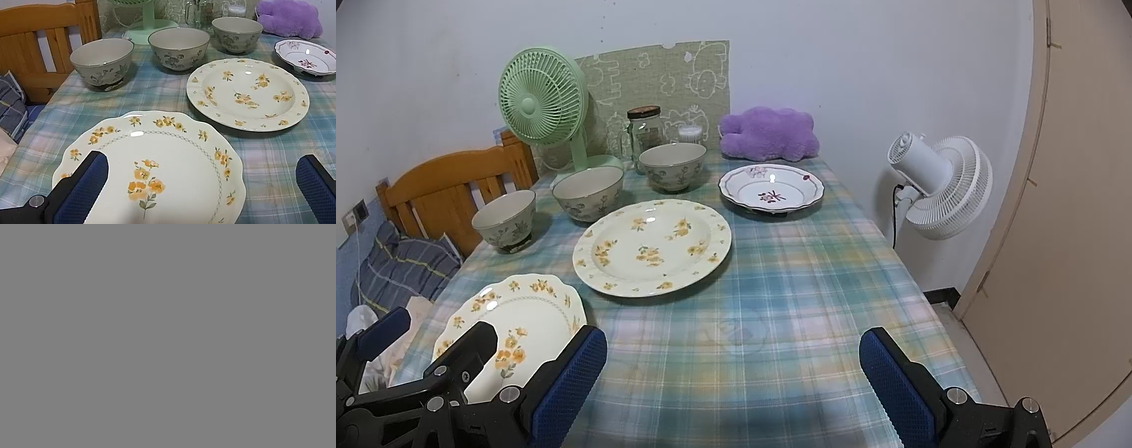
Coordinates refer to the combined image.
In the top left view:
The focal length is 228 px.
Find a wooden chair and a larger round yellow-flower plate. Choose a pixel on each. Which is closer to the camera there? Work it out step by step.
Wooden chair: at (25, 36), depth ~ 69.7 cm
Larger round yellow-flower plate: at (249, 93), depth ~ 40.1 cm
Compare the depths: 40.1 < 69.7
Closer: larger round yellow-flower plate
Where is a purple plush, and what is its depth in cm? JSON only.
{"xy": [289, 16], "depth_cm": 63.8}
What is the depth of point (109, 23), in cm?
73.1
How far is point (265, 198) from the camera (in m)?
0.235
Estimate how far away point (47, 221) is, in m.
0.054
